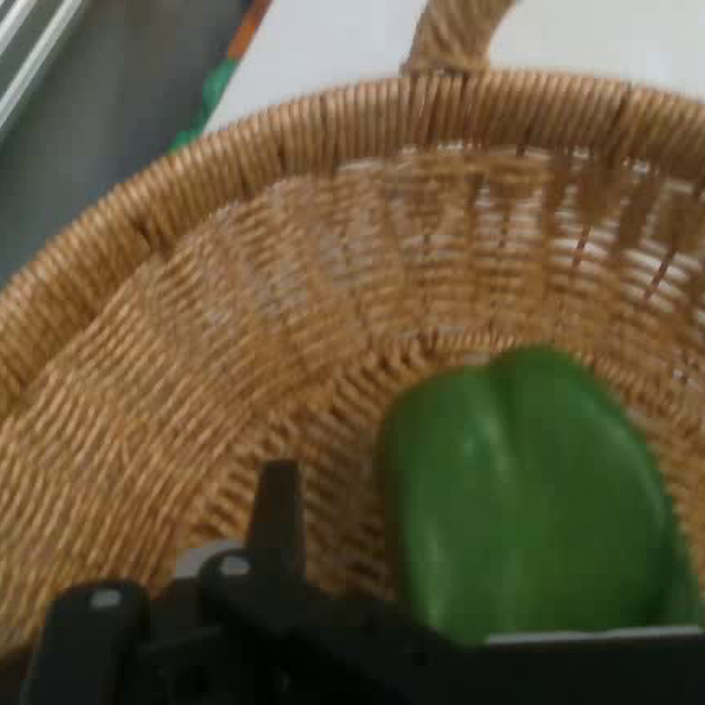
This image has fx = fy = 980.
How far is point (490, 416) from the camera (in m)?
0.22
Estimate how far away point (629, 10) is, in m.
0.37
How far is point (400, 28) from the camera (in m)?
0.38
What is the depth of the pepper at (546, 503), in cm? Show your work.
Real size ≈ 6.2 cm
Edges: (387, 543), (661, 475)
Size in pixels = √((661 - 387)² + (543 - 475)²) = 282 px
Depth = focal length × real size / size in pixels = 980 × 6.2 / 282 = 21.5 cm
